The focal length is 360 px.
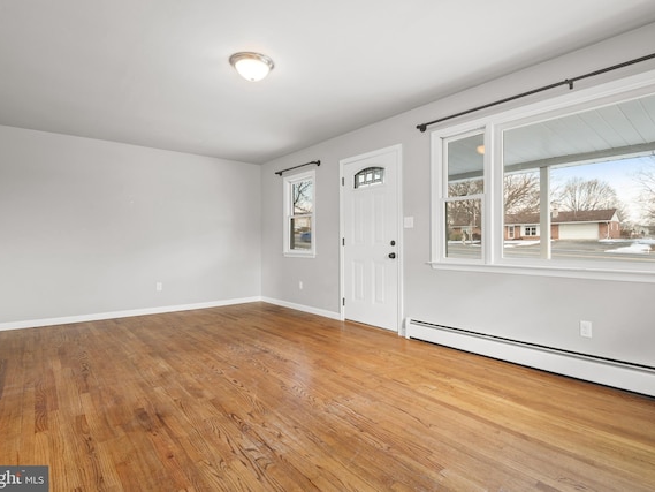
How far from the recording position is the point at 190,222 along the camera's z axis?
19.3 ft

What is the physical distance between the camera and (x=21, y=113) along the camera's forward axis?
13.4 feet

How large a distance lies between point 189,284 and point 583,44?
5.67m

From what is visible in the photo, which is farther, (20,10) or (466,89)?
(466,89)

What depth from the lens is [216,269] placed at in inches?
243

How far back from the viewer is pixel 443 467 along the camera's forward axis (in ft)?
5.44

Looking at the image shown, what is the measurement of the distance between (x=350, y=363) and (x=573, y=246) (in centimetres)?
207

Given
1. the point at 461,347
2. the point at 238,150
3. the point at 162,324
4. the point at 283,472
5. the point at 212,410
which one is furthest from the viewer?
the point at 238,150

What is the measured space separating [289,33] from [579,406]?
10.3 ft

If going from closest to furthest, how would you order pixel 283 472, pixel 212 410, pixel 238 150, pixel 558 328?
1. pixel 283 472
2. pixel 212 410
3. pixel 558 328
4. pixel 238 150

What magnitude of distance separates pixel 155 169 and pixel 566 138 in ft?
17.4

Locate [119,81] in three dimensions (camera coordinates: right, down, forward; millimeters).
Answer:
(-1887, -1492, 3299)

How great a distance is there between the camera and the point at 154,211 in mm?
5544

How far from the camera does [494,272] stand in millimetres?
3211

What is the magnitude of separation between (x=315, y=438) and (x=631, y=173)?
9.31ft

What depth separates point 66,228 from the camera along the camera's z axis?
4.88m

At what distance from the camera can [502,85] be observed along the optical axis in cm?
315

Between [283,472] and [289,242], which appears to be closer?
[283,472]

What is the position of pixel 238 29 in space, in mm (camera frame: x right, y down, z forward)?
(-608, -1489, 2481)

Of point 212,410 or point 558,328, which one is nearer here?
point 212,410

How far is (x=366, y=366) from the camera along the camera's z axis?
119 inches

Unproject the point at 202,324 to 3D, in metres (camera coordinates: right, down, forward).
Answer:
(-1.64, 1.03, 4.75)

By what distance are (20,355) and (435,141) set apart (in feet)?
15.0
